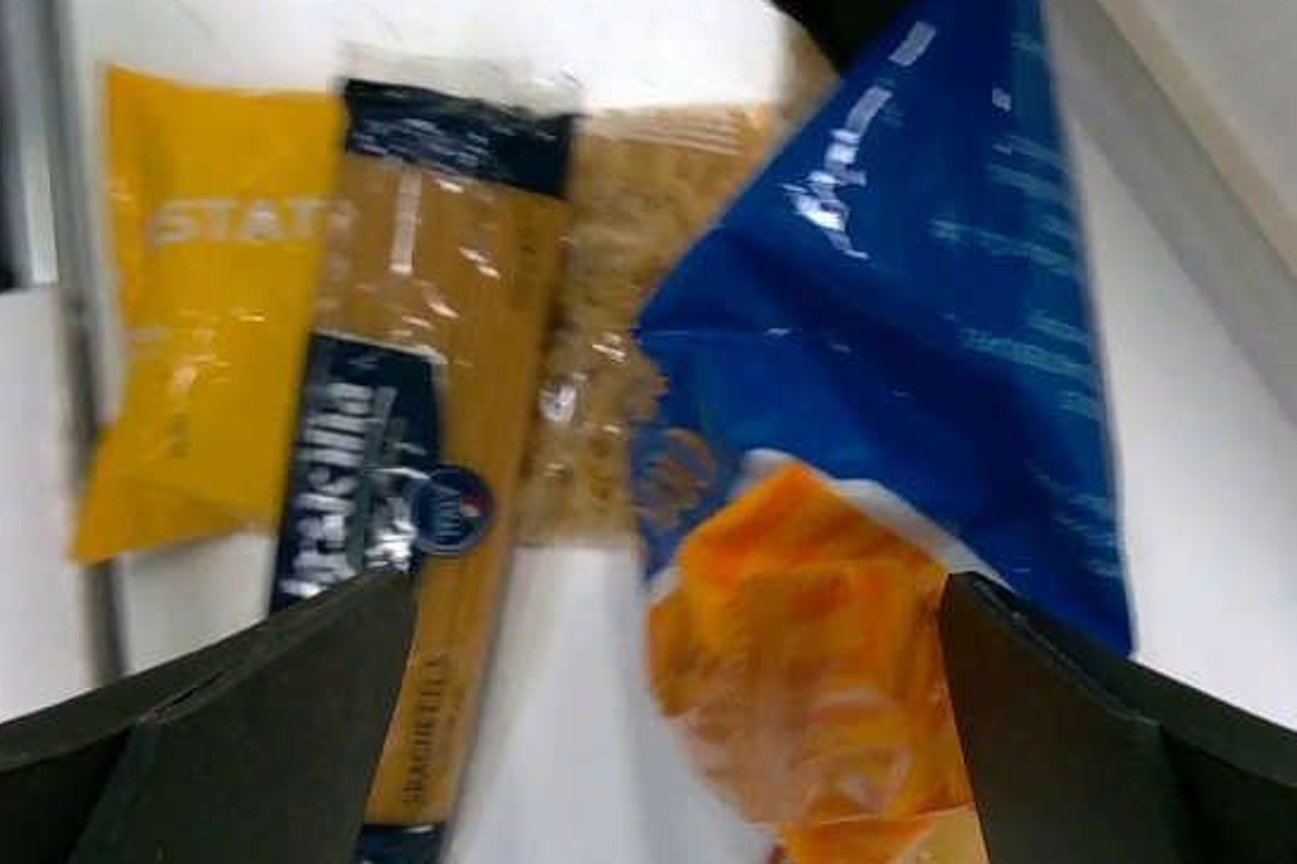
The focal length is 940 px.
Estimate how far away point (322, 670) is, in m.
0.117
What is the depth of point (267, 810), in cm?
10.3
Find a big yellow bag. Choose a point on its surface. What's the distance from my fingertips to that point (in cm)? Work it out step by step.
Where the fingertips would meet: pixel (672, 591), depth ~ 14.9 cm
Big yellow bag: pixel (220, 174), depth ~ 33.2 cm
Forward = object depth - fingertip depth = 33.2 - 14.9 = 18.3 cm
Right of the fingertips ~ -16.9 cm
Down from the fingertips ~ -12.5 cm
Distance = sqrt(forward**2 + right**2 + down**2) = sqrt(18.3**2 + (-16.9)**2 + (-12.5)**2) = 27.9 cm
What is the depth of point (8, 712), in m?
0.350
